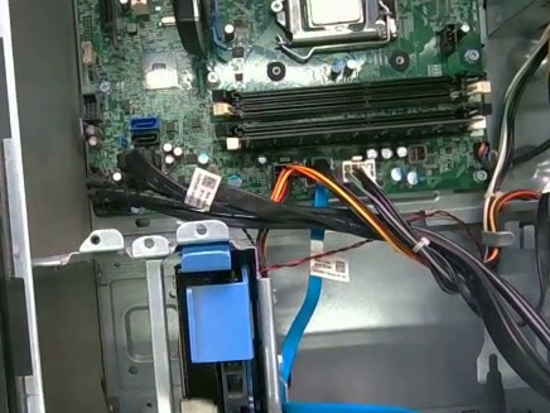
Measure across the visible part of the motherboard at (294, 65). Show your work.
True size ~ 24.5 cm
Opposite edges: (81, 65), (482, 65)
Size in the image = 482 - 81 = 401 px
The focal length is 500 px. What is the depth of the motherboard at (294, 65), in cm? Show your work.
Depth = focal length * true size / size in the image = 500 * 24.5 / 401 = 30.5 cm
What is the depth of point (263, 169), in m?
0.303
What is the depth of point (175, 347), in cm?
17.3
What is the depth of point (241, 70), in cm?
30.6
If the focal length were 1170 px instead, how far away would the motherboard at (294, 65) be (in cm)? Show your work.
Depth = focal length * true size / size in the image = 1170 * 24.5 / 401 = 71.5 cm
